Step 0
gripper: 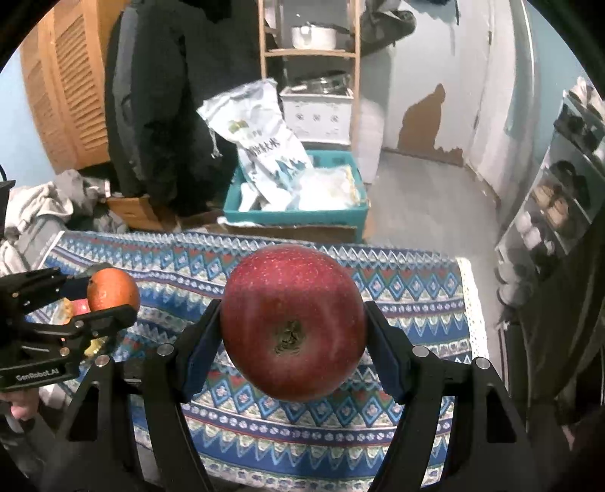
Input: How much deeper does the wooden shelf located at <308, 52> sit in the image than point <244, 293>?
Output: My estimate is 430 millimeters.
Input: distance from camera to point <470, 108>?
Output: About 1034 millimeters from the camera.
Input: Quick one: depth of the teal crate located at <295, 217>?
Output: Depth: 541 millimeters.
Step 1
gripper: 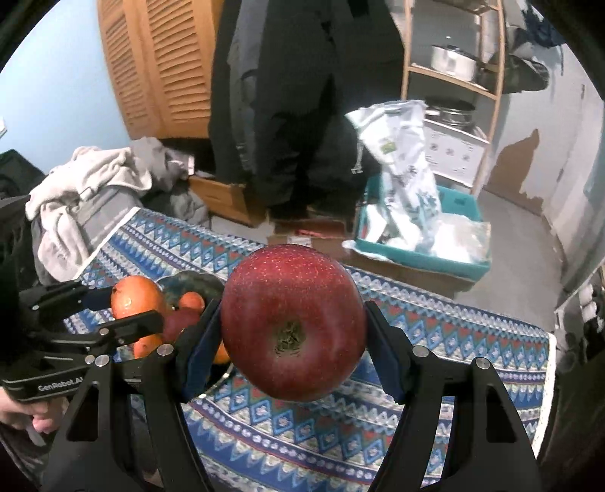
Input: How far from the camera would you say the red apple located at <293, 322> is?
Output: 77 millimeters from the camera.
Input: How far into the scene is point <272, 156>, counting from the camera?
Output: Estimated at 535 millimeters.
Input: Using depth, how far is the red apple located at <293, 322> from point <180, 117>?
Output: Around 928 millimeters, point to point.
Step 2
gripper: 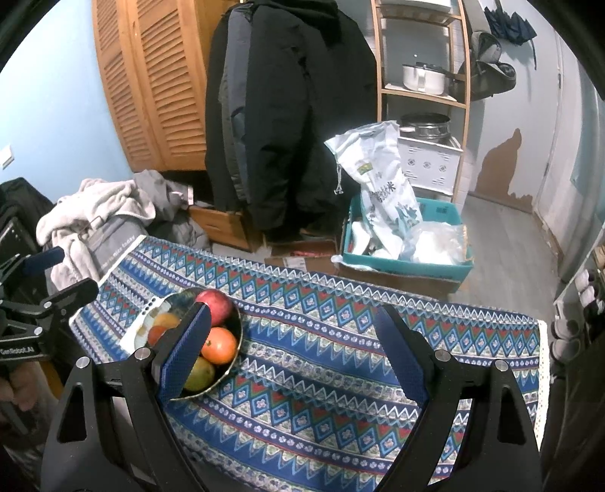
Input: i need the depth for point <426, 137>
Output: It's roughly 643 millimeters from the lens.
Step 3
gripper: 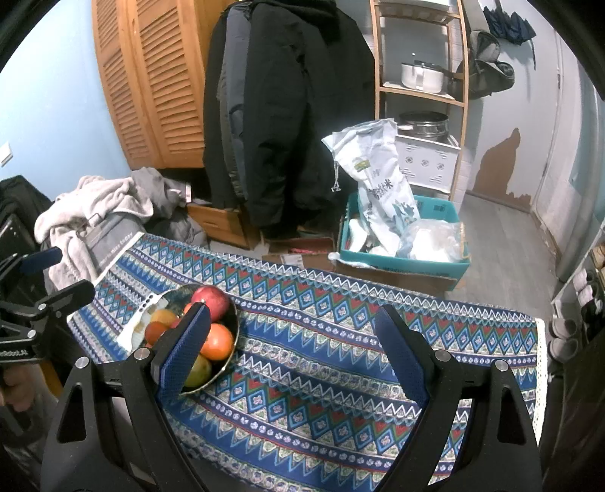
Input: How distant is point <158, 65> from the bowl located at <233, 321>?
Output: Approximately 908 millimeters.
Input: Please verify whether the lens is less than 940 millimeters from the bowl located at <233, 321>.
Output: Yes.
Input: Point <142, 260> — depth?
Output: 567 millimeters, roughly.
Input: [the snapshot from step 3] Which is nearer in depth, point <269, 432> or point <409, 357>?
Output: Point <409, 357> is nearer.
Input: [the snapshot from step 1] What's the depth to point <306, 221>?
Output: About 866 millimeters from the camera.
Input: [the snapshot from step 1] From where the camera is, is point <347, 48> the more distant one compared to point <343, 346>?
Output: Yes.
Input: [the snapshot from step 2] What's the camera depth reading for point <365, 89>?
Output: 582 millimeters, roughly.
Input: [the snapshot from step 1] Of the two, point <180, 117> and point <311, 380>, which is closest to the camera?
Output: That would be point <311, 380>.
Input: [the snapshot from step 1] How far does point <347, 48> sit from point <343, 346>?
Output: approx 568 millimeters
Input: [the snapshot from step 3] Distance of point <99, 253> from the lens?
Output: 546 millimeters.
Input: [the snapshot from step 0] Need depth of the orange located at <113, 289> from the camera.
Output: Its depth is about 129 millimeters.
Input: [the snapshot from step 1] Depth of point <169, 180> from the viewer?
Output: Around 823 millimeters.
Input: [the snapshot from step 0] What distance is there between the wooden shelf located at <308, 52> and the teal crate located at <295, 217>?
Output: Roughly 511 millimeters.
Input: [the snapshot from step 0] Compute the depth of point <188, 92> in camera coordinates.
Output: Approximately 479 millimeters.
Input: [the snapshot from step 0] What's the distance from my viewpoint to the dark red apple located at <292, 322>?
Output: 85 millimeters or so.
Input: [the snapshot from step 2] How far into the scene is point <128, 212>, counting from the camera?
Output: 607 millimeters from the camera.
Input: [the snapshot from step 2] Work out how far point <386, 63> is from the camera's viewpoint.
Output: Approximately 659 millimeters.
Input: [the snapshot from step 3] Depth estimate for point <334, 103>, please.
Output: The depth is 519 millimeters.
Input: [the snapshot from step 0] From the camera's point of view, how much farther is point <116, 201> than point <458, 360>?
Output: It's 608 millimeters deeper.
